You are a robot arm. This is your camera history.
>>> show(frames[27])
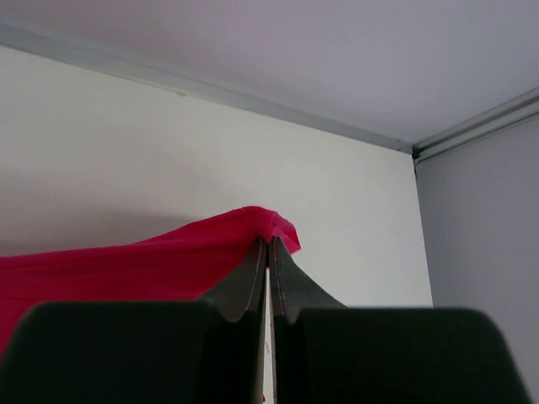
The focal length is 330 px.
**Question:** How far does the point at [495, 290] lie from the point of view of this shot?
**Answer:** 49.4 centimeters or so.

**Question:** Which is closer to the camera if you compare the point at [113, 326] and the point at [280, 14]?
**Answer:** The point at [113, 326] is in front.

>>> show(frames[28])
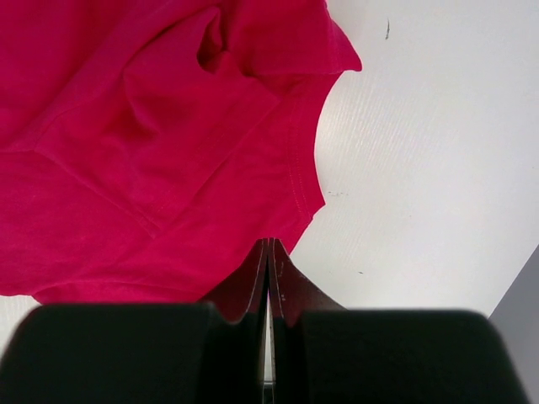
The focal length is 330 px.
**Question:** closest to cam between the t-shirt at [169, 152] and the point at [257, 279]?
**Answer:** The nearer one is the point at [257, 279].

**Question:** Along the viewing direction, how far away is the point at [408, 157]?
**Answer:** The camera is 31.8 centimeters from the point at [408, 157].

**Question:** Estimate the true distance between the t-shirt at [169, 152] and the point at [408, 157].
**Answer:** 22.1 centimeters

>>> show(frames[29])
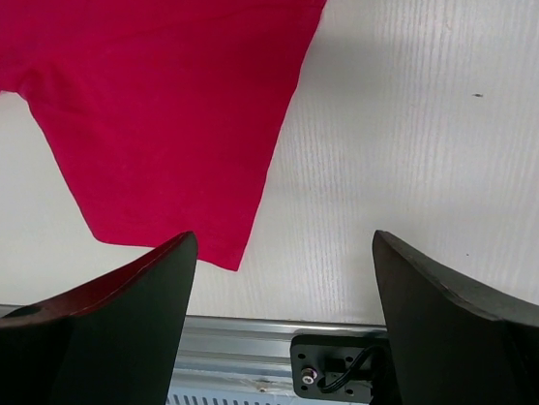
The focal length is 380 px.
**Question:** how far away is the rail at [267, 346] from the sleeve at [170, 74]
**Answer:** 23.8 centimeters or so.

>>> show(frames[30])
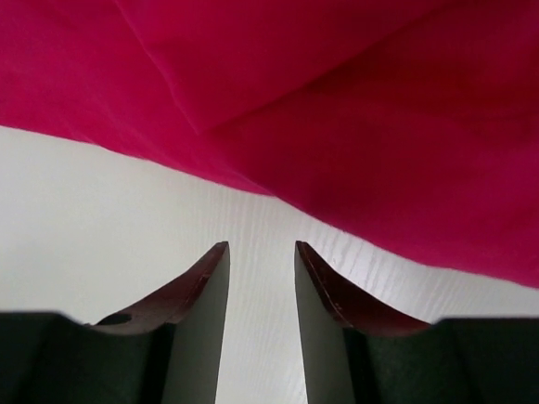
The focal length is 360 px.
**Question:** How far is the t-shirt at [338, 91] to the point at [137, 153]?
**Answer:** Close to 11.7 centimeters.

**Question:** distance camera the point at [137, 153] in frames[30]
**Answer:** It's about 19.8 centimeters away.

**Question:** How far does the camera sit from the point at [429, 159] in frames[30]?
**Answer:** Somewhere near 13.3 centimeters.

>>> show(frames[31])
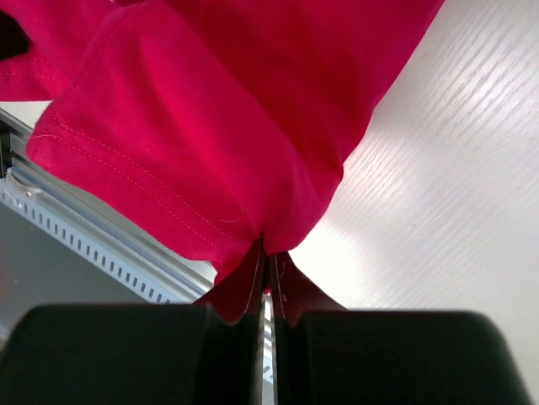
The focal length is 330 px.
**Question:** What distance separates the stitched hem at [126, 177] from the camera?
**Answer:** Close to 15.2 centimeters.

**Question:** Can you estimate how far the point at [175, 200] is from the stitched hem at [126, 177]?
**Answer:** Straight line: 2.5 centimeters.

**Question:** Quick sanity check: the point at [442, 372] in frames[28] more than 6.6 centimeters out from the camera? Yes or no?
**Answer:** no

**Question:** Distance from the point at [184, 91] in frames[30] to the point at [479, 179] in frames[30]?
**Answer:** The distance is about 11.5 centimeters.

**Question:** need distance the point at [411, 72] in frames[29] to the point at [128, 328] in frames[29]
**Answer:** Just about 20.0 centimeters.

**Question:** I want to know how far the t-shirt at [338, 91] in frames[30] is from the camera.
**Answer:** Estimated at 13.8 centimeters.

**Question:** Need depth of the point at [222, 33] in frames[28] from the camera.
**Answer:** The depth is 21.9 centimeters.

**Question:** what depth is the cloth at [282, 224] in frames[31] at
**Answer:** I'd estimate 13.4 centimeters.

